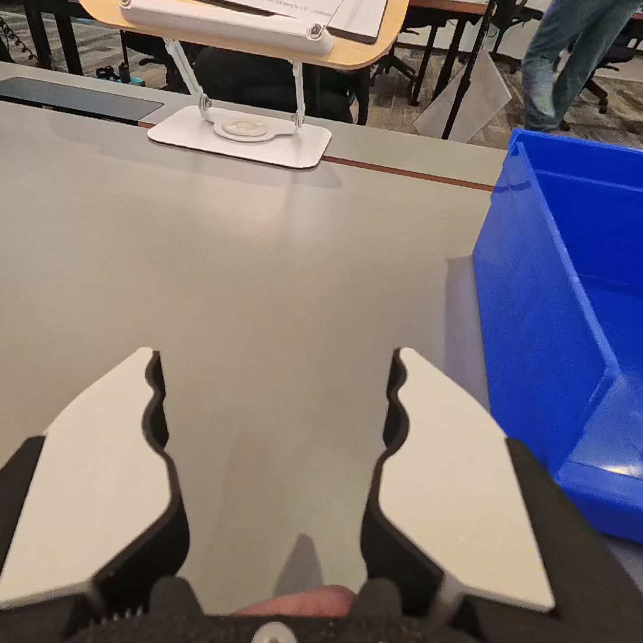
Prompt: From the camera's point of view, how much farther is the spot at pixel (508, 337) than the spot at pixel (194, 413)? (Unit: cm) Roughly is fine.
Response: 3

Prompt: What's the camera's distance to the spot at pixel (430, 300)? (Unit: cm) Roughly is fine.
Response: 34

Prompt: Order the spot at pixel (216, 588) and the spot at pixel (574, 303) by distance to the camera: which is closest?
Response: spot at pixel (216, 588)

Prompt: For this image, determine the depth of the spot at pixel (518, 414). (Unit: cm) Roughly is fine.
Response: 21

